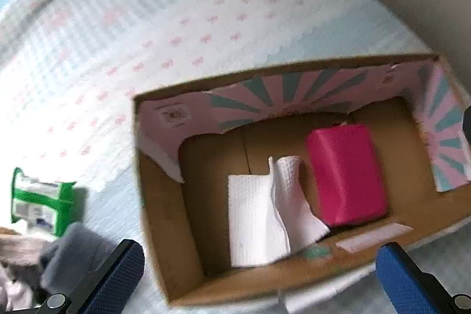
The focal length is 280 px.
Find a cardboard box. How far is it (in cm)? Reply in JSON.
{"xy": [407, 97], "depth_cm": 32.7}
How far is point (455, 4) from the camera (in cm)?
34.1
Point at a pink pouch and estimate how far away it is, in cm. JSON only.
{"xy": [346, 170], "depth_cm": 27.5}
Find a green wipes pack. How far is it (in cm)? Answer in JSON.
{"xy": [45, 204], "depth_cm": 26.9}
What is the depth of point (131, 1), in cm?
36.6
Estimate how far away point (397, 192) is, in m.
0.308
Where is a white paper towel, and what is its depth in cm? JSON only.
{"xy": [272, 221], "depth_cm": 27.9}
